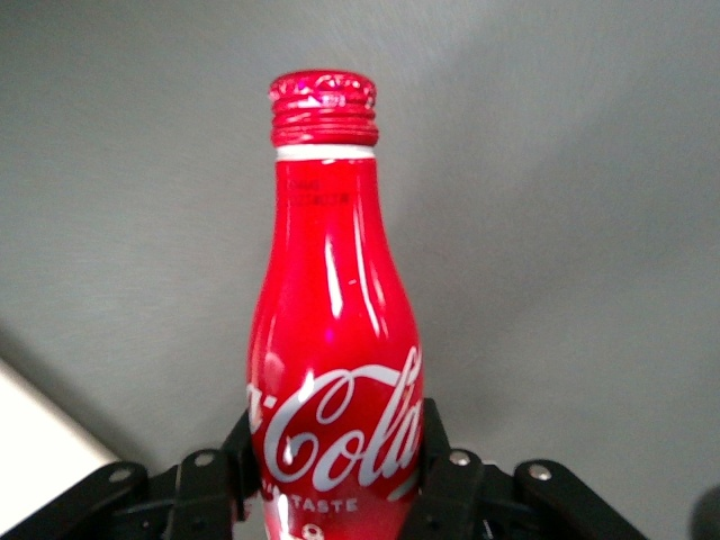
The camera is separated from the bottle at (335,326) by 0.096 m.
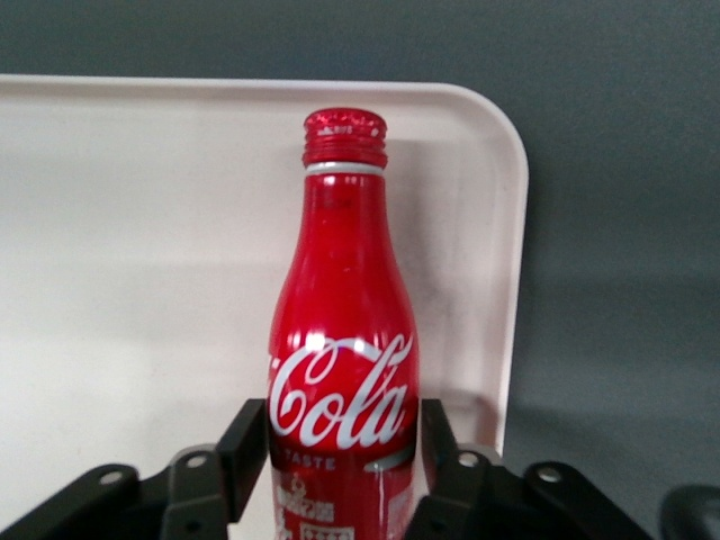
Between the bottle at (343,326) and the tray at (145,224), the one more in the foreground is the bottle.
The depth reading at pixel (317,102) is 0.180 m.
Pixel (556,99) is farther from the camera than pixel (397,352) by 0.034 m.
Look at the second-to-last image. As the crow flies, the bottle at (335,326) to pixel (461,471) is 0.045 m.
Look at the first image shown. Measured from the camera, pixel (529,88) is 0.210 m away.
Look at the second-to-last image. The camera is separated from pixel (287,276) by 0.100 m.
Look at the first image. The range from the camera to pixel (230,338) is 0.223 m.
